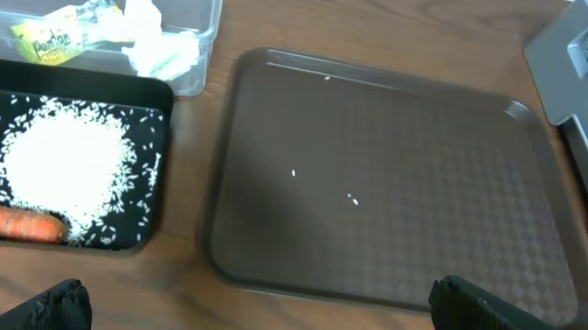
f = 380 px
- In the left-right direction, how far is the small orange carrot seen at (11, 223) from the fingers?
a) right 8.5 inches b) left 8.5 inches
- b
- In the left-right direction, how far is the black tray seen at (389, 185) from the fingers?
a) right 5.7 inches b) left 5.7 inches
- a
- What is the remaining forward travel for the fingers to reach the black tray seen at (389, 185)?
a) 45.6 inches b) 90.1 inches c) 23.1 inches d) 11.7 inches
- d
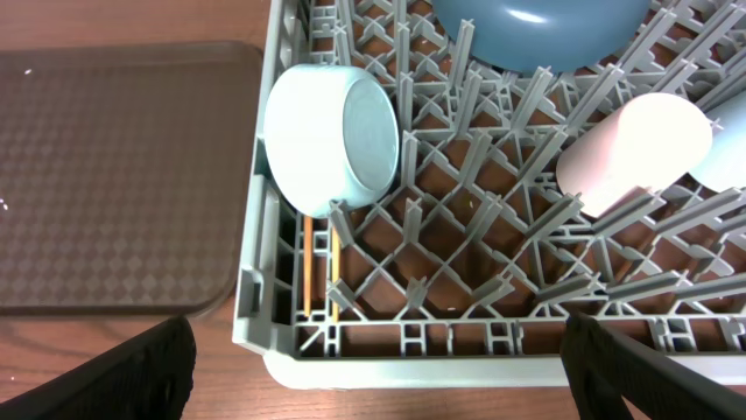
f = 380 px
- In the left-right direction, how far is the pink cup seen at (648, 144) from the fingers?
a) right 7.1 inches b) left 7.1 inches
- a
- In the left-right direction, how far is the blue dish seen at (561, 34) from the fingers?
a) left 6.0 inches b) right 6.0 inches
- b
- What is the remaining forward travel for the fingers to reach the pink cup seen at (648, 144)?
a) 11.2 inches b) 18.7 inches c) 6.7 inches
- c
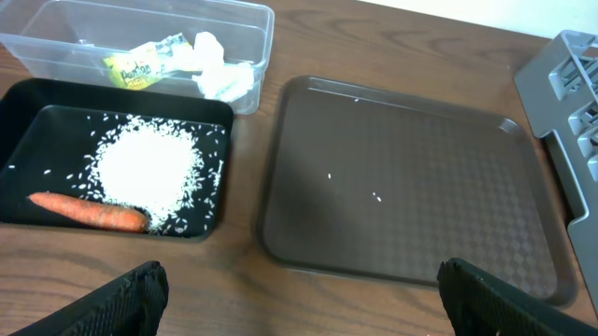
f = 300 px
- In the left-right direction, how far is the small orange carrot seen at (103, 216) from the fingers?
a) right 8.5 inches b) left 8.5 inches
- b
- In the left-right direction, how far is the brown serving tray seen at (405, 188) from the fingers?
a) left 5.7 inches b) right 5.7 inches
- b
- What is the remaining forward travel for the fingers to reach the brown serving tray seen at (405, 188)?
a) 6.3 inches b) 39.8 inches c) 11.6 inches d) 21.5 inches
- c
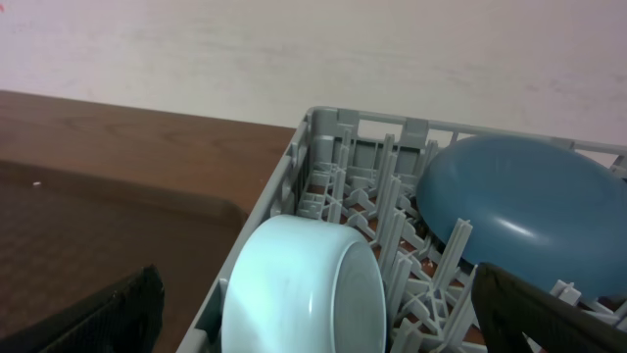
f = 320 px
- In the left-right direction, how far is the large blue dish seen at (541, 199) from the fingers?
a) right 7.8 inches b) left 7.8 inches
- a
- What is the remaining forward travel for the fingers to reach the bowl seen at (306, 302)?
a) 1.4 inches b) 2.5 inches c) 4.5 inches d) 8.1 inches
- a
